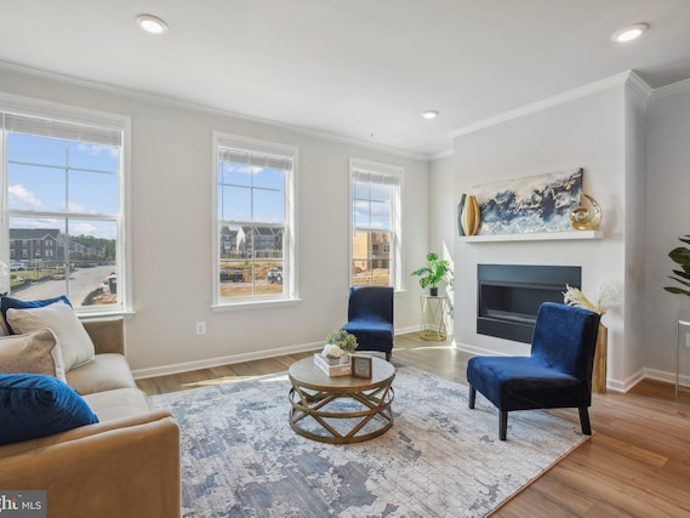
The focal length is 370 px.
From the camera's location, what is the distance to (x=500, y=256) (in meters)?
4.08

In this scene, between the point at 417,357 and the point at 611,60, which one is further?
the point at 417,357

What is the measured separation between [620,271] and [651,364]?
3.58 feet

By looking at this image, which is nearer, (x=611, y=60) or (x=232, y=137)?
(x=611, y=60)

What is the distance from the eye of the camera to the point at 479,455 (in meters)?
2.18

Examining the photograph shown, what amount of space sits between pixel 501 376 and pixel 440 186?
12.0 ft

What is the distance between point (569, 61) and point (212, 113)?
10.8ft

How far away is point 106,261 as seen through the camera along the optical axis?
3.50 metres

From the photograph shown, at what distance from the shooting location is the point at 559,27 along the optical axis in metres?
2.47

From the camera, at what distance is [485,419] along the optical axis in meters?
2.64

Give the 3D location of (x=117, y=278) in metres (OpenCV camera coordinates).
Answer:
(-2.14, 0.18, 3.53)

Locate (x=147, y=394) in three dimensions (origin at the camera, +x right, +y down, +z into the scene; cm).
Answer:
(-165, 113, 313)

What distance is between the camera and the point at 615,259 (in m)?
3.20

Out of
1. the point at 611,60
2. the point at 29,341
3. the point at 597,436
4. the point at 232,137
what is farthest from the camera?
the point at 232,137

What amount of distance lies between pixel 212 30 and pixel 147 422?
8.15 ft

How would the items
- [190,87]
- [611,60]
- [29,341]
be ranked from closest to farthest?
[29,341], [611,60], [190,87]

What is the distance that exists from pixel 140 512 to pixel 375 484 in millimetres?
1167

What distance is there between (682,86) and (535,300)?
229 cm

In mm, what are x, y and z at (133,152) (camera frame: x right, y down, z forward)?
(-1970, -998, 3506)

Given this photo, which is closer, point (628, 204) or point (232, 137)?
point (628, 204)

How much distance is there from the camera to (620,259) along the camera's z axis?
3172mm

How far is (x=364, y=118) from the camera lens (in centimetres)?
415

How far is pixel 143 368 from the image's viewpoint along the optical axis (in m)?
3.58
